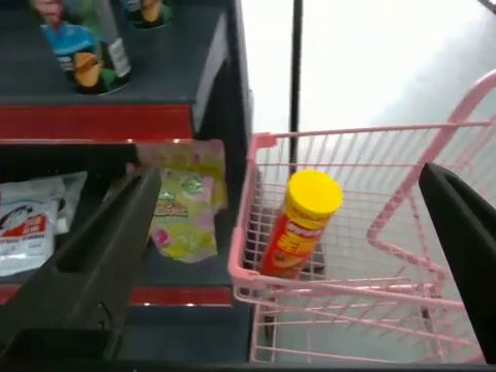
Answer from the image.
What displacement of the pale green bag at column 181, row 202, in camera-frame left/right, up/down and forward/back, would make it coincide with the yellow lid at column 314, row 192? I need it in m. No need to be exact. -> 0.21 to the right, 0.02 up, 0.20 back
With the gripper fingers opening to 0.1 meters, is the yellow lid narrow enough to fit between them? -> Yes.
